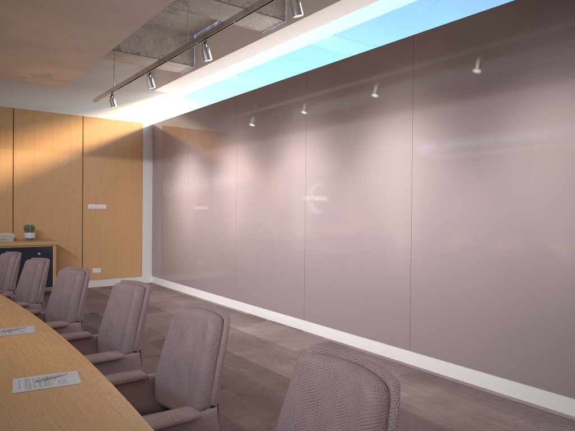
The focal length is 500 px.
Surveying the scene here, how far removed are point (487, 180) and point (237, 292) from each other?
4077 mm

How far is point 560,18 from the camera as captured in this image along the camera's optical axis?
3.53m

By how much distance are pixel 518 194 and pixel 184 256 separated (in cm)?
587

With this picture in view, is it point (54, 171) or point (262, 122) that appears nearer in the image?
point (262, 122)

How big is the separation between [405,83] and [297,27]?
212 cm

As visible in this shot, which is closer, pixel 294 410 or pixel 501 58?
pixel 294 410

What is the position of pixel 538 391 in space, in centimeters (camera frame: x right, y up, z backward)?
(185, -130, -366)

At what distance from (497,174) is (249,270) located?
3764 millimetres

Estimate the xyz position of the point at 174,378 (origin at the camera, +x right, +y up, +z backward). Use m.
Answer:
(-0.53, -0.76, -2.33)

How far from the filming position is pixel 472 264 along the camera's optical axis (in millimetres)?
4087

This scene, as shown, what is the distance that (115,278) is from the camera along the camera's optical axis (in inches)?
360

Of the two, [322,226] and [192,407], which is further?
[322,226]

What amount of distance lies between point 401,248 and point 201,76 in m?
5.31

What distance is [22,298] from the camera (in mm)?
4515

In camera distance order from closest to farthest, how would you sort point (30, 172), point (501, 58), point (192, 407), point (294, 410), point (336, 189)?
1. point (294, 410)
2. point (192, 407)
3. point (501, 58)
4. point (336, 189)
5. point (30, 172)

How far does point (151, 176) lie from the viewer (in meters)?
9.54

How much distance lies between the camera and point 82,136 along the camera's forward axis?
8.76m

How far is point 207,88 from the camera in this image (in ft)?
27.8

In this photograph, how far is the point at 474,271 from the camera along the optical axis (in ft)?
13.4

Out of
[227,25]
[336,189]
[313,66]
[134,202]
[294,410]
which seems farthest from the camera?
[134,202]

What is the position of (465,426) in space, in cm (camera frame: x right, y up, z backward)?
(118, -139, -329)

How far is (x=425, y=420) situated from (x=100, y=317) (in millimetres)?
4542

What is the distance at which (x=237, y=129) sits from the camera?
23.1 ft
